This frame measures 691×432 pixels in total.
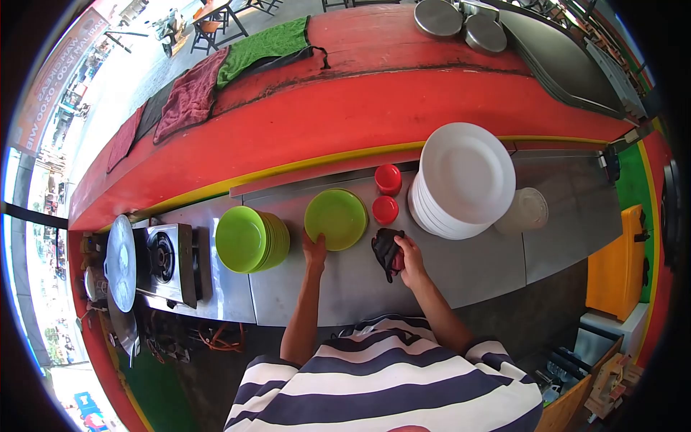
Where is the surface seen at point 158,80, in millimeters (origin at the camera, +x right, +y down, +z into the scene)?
(-4137, -3019, 2806)

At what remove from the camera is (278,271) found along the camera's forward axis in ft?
2.35

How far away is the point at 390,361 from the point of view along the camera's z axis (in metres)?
0.31

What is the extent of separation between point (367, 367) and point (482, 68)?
575 millimetres

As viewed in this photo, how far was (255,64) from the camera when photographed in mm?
344

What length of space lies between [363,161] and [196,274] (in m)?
0.81

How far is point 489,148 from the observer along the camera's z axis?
394mm

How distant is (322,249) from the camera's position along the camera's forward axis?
57.6 centimetres

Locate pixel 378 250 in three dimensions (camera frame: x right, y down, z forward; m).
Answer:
(0.082, 0.084, 0.536)

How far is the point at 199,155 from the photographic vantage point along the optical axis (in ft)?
1.53

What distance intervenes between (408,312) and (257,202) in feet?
2.17

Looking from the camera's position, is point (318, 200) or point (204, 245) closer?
point (318, 200)

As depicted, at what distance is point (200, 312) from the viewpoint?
2.421 feet

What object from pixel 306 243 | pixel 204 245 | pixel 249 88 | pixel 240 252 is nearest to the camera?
pixel 249 88

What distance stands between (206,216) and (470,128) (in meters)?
0.99

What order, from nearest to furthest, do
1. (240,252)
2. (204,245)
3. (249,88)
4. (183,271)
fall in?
1. (249,88)
2. (240,252)
3. (183,271)
4. (204,245)

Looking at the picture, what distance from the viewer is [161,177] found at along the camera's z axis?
52.4 centimetres

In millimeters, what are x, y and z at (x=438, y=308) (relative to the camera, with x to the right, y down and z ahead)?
(204, 203, 424)

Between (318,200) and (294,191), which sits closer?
(318,200)

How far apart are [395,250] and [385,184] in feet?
0.59

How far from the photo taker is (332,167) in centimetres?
68.6

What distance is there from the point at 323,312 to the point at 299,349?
0.958 ft
